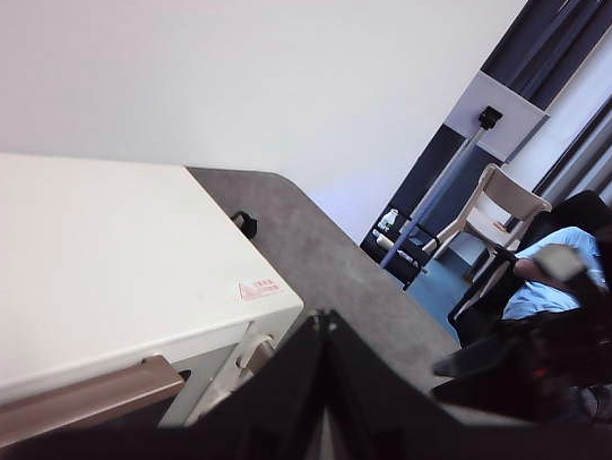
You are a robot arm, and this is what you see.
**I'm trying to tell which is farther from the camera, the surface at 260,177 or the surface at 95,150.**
The surface at 260,177.

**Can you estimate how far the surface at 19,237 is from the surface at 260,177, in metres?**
About 0.795 m.

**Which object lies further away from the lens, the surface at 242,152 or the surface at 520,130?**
The surface at 520,130.

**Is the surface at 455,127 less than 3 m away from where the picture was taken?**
Yes.

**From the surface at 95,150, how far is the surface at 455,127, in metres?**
About 1.212 m.

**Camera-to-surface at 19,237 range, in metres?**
About 0.327 m.

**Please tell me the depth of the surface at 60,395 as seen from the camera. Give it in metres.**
About 0.274 m.

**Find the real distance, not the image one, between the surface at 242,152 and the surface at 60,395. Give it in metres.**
About 0.824 m.

